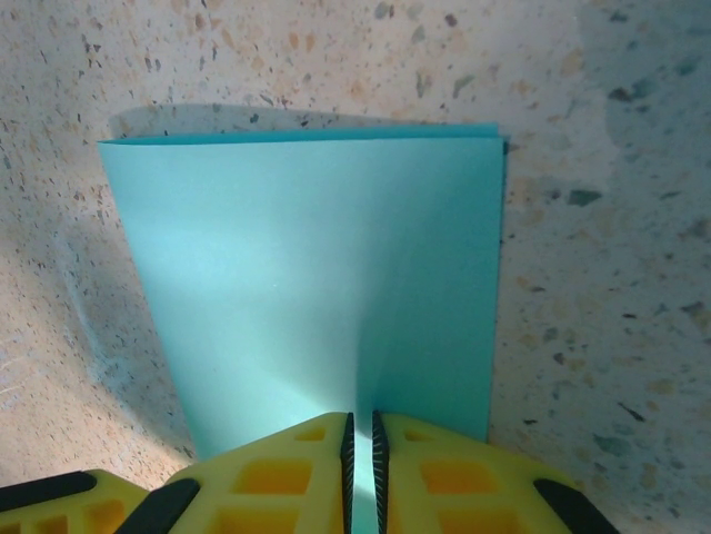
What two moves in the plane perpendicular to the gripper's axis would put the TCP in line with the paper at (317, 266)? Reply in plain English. The gripper should go 1 cm to the left and 4 cm up.
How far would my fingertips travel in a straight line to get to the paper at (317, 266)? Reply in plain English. I estimate 4 cm.
